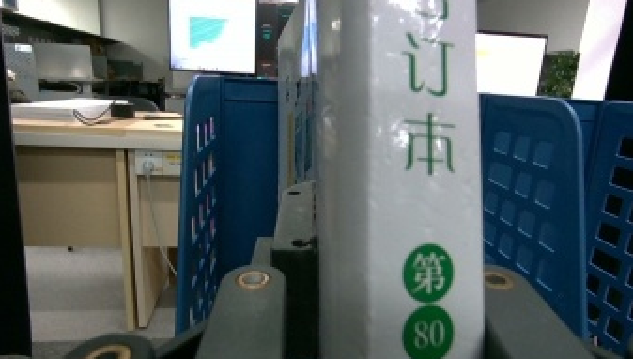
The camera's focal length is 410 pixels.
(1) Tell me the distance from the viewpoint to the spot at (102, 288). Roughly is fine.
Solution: Approximately 1.7 meters
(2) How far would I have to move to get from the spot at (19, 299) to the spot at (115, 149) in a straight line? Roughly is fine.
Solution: Approximately 0.5 meters
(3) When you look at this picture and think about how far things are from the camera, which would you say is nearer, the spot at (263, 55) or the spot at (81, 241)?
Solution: The spot at (81, 241)
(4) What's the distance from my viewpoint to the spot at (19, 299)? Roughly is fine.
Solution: Approximately 1.1 meters
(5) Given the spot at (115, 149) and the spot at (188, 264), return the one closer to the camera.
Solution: The spot at (188, 264)
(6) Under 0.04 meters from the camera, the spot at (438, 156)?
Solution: Nope
